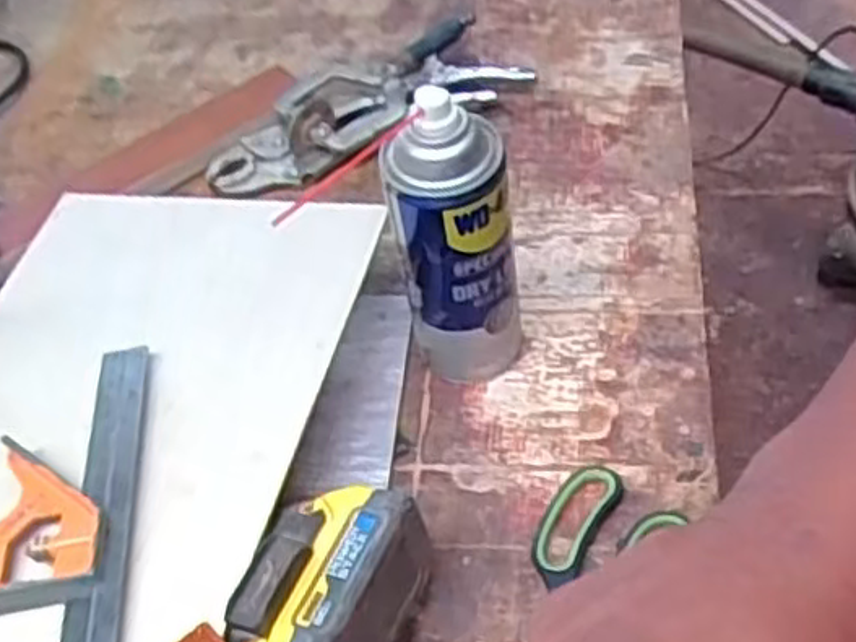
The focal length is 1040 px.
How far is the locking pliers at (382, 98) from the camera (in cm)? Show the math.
Edge pixels: (220, 195), (522, 65)
Actual size across the line of sight ≈ 24.6 cm
Apparent size = √((522 - 220)² + (195 - 65)²) = 329 px
Distance from the camera = focal length · actual size / apparent size = 1040 · 24.6 / 329 = 77.8 cm
